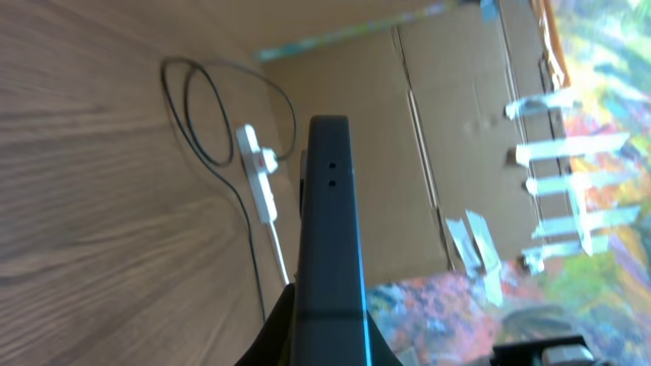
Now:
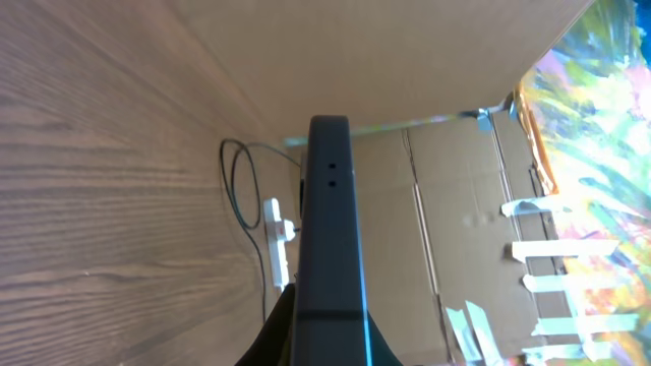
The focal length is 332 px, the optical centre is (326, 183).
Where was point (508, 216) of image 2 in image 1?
[512, 117]
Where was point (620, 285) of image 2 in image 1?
[626, 179]
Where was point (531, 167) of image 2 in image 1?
[541, 58]
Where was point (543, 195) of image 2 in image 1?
[553, 90]
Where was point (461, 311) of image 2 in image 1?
[461, 221]
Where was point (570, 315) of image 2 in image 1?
[571, 214]
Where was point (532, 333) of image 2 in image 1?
[532, 235]
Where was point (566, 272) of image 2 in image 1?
[570, 172]
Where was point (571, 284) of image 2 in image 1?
[575, 183]
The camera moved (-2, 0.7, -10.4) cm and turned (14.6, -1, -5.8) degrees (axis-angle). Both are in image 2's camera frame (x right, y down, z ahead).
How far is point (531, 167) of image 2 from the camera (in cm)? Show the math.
Match in image 1: (541, 58)
Lens distortion: small
Without the rotation = (541, 58) rotated by (-14.6, 1, 5.8) degrees = (545, 168)
Disparity in x = 545 - 531 = 14 px
Pixels from centre = 545 - 326 = 219 px
Depth = (focal length × move right - pixels from centre × move ahead) / disparity = (332 × (-2) - 219 × (-10.4)) / 14 = (-664 - (-2277.6)) / 14 = 1613.6 / 14 = 115.3 cm
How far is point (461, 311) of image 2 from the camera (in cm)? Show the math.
Match in image 1: (461, 221)
Lens distortion: small
Without the rotation = (461, 221) rotated by (-14.6, 1, 5.8) degrees = (468, 327)
Disparity in y = 327 - 311 = 16 px
Pixels from centre = 327 - 183 = 144 px
Depth = (focal length × move down - pixels from centre × move ahead) / disparity = (332 × 0.7 - 144 × (-10.4)) / 16 = (232.4 - (-1497.6)) / 16 = 1730 / 16 = 108.1 cm
